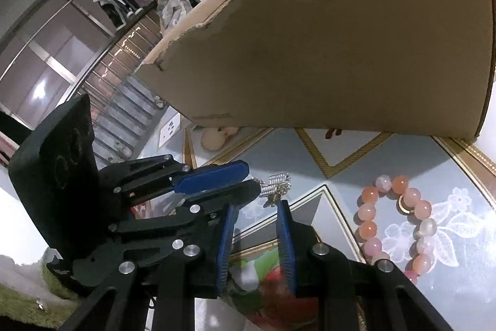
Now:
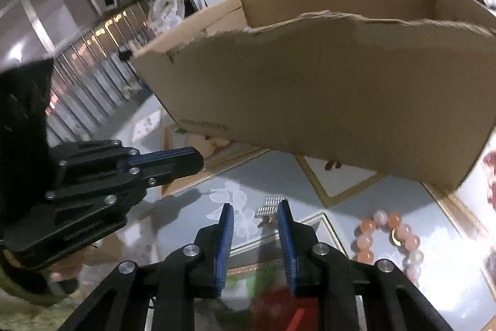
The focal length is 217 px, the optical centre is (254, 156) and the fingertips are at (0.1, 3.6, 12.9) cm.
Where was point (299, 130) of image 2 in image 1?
[288, 104]
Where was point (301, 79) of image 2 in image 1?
[264, 54]
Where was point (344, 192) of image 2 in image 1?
[346, 159]
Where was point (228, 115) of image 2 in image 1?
[227, 104]
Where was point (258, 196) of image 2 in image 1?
[263, 177]
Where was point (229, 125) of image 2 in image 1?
[231, 113]
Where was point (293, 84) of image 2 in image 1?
[261, 61]
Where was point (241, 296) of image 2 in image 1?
[250, 277]
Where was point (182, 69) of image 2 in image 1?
[175, 73]
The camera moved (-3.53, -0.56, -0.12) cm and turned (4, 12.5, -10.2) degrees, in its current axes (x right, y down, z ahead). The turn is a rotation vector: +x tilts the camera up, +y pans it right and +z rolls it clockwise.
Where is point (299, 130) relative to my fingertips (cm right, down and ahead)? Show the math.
Same point in image 1: (288, 104)
Lens distortion: small
Without the rotation = (288, 104) rotated by (-4, -12.5, 10.2) degrees = (248, 123)
Shift in x = 248 - 299 = -51 px
Pixels from centre = 248 - 254 = -6 px
Depth = (focal length * move right - pixels from centre * move ahead) / shift = (217 * (-3.53) - (-6) * (-0.12)) / (-51) = (-766.01 - 0.72) / (-51) = -766.73 / (-51) = 15.0 cm
Right of the camera = (x - centre x) * depth / focal length = (299 - 254) * 15.0 / 217 = 3.1 cm
Down from the camera = (y - centre y) * depth / focal length = (130 - 156) * 15.0 / 217 = -1.8 cm
Offset = (right, down, depth) - fingertips = (3.1, -1.8, 15.0) - (0.1, 3.6, 12.9) = (3.0, -5.4, 2.1) cm
Would the fingertips close on that exact spot? no
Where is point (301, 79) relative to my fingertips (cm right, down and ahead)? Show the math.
Same point in image 1: (264, 54)
Lens distortion: small
Without the rotation = (264, 54) rotated by (-4, -12.5, 10.2) degrees = (233, 71)
Shift in x = 233 - 301 = -68 px
Pixels from centre = 233 - 254 = -21 px
Depth = (focal length * move right - pixels from centre * move ahead) / shift = (217 * (-3.53) - (-21) * (-0.12)) / (-68) = (-766.01 - 2.52) / (-68) = -768.53 / (-68) = 11.3 cm
Right of the camera: about 2.6 cm
Down from the camera: about -4.2 cm
Offset = (right, down, depth) - fingertips = (2.6, -4.2, 11.3) - (0.1, 3.6, 12.9) = (2.5, -7.8, -1.6) cm
Would the fingertips close on that exact spot? no
